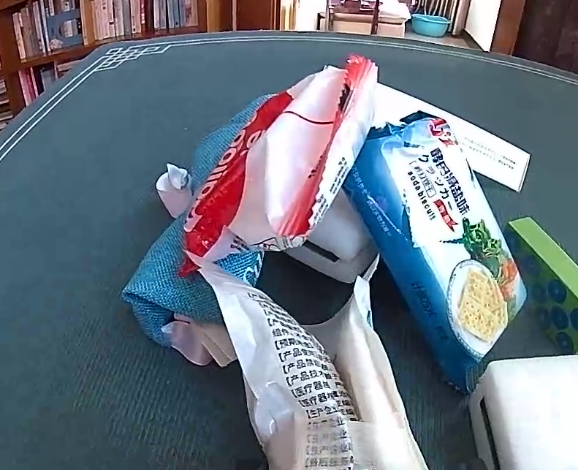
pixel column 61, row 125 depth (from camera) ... 0.338 metres
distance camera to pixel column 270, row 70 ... 0.382 metres
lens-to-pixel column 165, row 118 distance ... 0.320 metres
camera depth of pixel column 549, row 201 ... 0.238 metres
